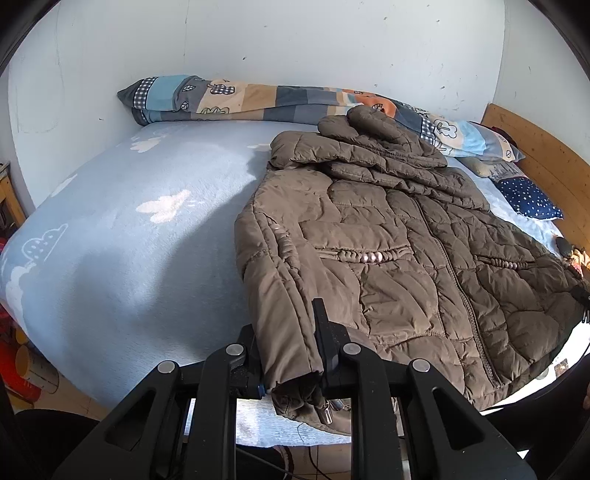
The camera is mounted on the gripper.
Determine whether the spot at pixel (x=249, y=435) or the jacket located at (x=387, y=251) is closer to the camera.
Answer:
the spot at pixel (x=249, y=435)
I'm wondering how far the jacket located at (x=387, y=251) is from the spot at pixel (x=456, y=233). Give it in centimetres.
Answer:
16.2 centimetres
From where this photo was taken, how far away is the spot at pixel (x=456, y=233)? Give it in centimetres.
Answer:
29.0 centimetres
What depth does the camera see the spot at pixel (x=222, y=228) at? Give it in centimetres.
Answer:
29.1 centimetres
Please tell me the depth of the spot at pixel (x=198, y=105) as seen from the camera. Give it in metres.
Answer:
0.636 metres
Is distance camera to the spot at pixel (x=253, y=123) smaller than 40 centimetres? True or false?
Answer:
false
